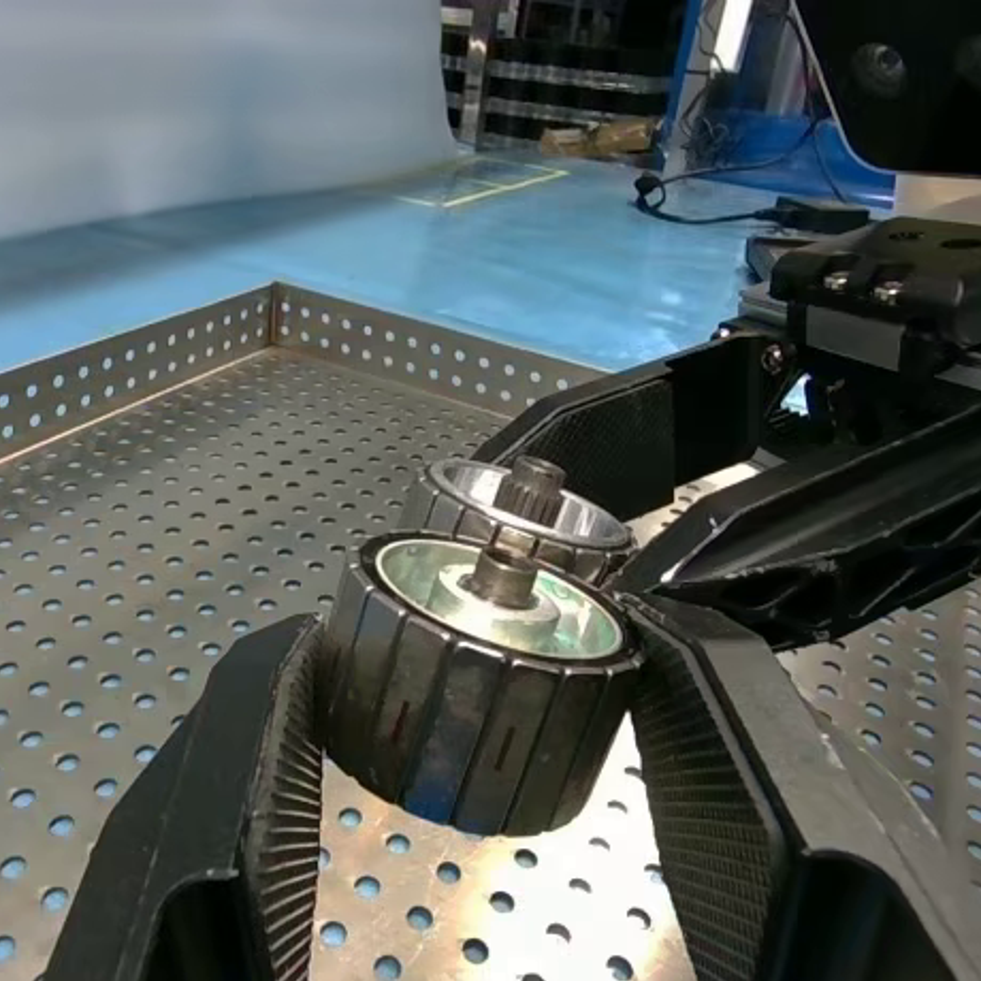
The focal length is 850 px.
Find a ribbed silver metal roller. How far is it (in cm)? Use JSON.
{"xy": [476, 694], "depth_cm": 8.1}
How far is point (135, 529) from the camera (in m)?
0.329
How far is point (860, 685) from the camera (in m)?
0.290
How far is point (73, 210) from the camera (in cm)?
78.1
